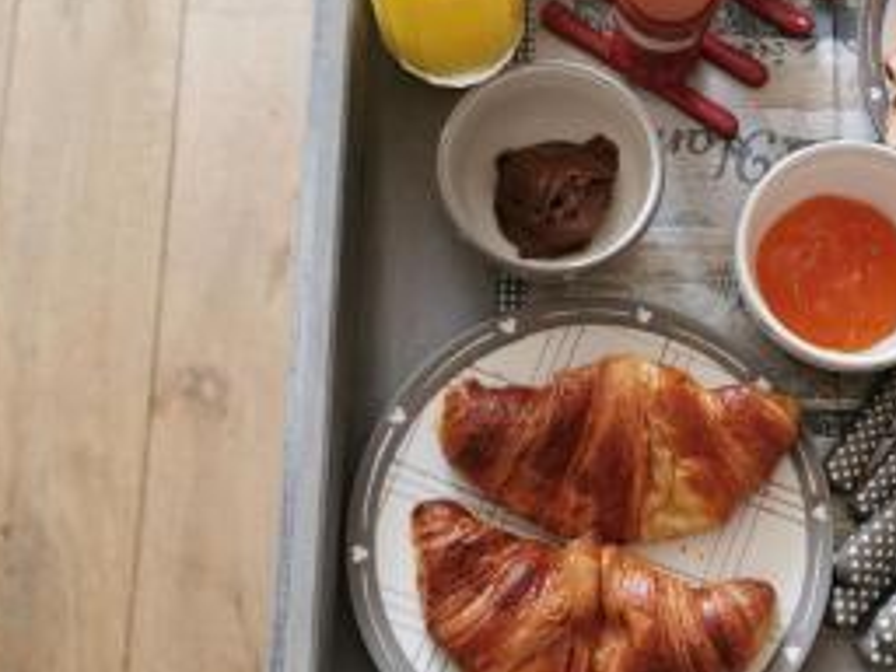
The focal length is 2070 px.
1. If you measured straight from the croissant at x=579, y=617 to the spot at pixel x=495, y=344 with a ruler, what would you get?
0.132 meters
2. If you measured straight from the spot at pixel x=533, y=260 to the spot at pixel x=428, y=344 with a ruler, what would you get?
0.066 meters
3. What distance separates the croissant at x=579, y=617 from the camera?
0.879 meters
